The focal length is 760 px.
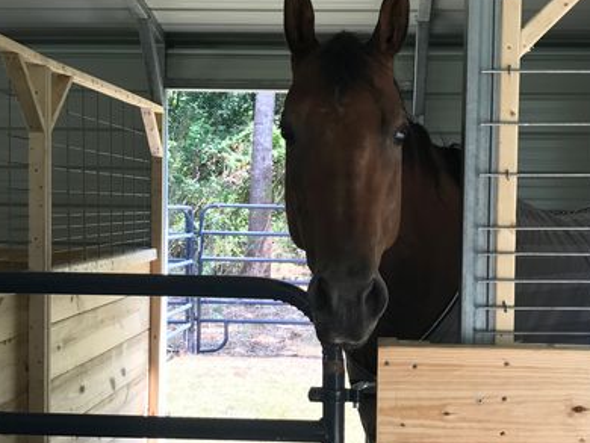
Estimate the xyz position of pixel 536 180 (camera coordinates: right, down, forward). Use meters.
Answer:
(1.86, -0.31, 5.79)

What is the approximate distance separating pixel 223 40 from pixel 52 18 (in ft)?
4.20

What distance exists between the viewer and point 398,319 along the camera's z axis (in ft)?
6.41

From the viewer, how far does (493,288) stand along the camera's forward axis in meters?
1.37

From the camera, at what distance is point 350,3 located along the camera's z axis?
533cm

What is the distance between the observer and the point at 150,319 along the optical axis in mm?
5363

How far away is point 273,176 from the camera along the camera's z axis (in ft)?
41.0

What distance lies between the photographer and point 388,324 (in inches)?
77.4

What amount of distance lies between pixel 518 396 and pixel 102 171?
17.1ft

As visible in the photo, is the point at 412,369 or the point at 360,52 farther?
the point at 360,52

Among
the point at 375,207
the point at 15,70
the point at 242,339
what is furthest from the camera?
the point at 242,339

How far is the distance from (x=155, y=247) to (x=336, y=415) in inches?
168

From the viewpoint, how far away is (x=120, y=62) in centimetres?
620

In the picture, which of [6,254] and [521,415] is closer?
[521,415]

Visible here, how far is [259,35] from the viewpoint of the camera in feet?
19.5

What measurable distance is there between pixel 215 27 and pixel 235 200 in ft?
25.4

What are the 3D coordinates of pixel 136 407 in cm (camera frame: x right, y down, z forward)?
(-103, 122, 502)

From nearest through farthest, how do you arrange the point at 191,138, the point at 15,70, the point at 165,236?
the point at 15,70 → the point at 165,236 → the point at 191,138

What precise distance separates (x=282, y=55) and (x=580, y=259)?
430 centimetres

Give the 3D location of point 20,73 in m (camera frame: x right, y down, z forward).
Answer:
(-1.11, -0.60, 3.21)

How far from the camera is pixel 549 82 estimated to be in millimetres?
5710

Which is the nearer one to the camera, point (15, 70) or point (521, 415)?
point (521, 415)

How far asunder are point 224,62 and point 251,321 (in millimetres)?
2379
